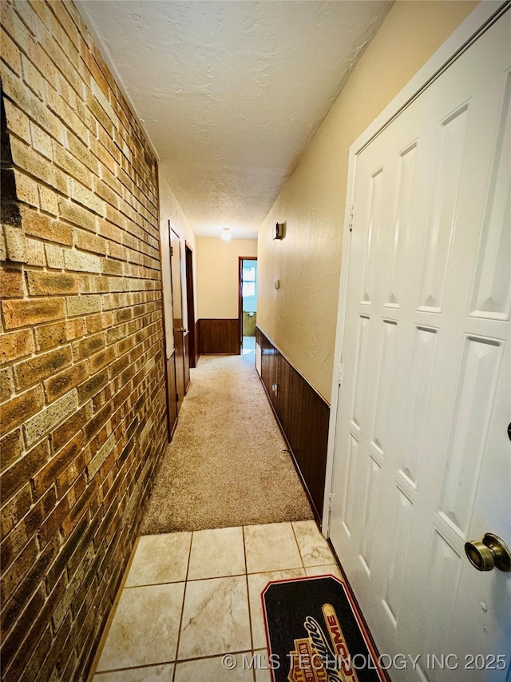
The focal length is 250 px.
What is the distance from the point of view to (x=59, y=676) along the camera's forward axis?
78 centimetres

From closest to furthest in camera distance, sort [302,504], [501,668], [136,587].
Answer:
[501,668]
[136,587]
[302,504]

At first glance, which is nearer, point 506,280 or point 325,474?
point 506,280

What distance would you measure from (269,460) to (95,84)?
100 inches

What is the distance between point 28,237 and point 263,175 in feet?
6.95

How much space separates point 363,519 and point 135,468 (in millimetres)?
1241

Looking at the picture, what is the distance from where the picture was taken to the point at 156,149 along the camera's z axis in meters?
1.86

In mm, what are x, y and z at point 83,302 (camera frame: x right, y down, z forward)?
(-650, -145, 945)

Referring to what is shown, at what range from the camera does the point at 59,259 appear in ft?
2.65

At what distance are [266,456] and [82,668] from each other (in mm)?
1552

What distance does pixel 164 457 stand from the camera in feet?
7.20

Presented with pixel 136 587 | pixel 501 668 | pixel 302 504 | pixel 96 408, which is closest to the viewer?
pixel 501 668

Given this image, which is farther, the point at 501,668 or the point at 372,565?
the point at 372,565

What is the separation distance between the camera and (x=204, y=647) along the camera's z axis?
1046 millimetres

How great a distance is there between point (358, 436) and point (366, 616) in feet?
2.50

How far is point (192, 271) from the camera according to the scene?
4457 mm

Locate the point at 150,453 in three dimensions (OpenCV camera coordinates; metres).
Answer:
(-0.75, 0.81, 1.80)

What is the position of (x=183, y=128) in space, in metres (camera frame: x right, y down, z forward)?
(-0.46, -1.36, 1.60)

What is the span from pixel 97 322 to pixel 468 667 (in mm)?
1542

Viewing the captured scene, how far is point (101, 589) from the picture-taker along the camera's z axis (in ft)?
3.47

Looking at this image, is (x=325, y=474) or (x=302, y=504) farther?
(x=302, y=504)

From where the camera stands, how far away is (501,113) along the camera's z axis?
54 cm

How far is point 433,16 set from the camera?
71 cm
